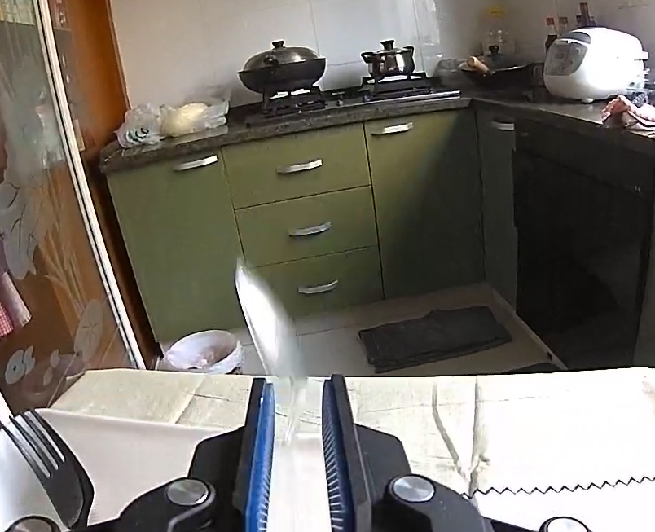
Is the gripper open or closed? Partly open
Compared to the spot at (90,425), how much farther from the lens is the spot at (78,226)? approximately 46.5 inches
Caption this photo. Robot gripper in a kitchen with green cabinets
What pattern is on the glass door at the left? It has a pale floral and leaf design.
